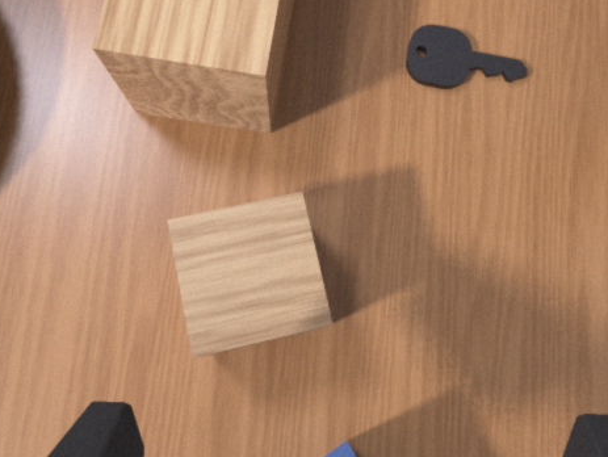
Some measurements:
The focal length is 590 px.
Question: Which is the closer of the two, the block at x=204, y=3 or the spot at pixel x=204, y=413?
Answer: the block at x=204, y=3

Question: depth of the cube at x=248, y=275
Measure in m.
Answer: 0.15 m

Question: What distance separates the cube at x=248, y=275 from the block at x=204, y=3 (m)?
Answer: 0.07 m

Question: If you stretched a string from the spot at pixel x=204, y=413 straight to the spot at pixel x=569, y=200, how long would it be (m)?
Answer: 0.14 m

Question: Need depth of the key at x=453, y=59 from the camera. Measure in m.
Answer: 0.20 m

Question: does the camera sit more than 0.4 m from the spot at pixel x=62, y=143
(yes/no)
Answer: no

